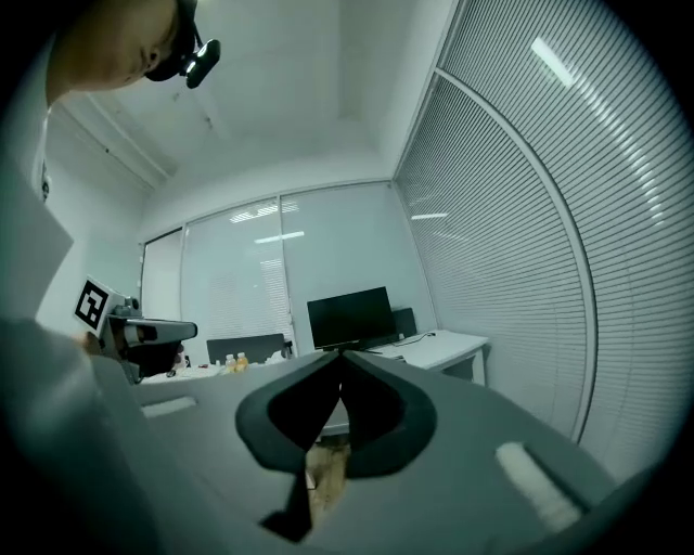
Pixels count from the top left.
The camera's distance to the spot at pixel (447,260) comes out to 1.09 m.
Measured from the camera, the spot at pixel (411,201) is 1.37 m away.
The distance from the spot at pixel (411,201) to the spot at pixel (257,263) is 1.52 m.
